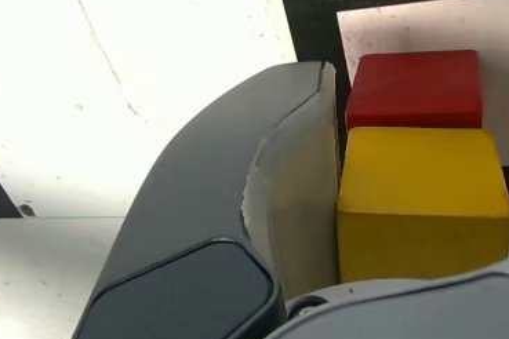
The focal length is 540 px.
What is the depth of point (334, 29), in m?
0.190
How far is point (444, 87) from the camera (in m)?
0.165
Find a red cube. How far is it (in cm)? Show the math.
Position in the image: (414, 88)
Opposite edges: (352, 88), (480, 88)
Size in pixels = 480 - 352 = 128 px
Actual size ~ 3.9 cm
Distance = focal length * actual size / size in pixels = 540 * 3.9 / 128 = 16.5 cm
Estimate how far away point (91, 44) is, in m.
0.212
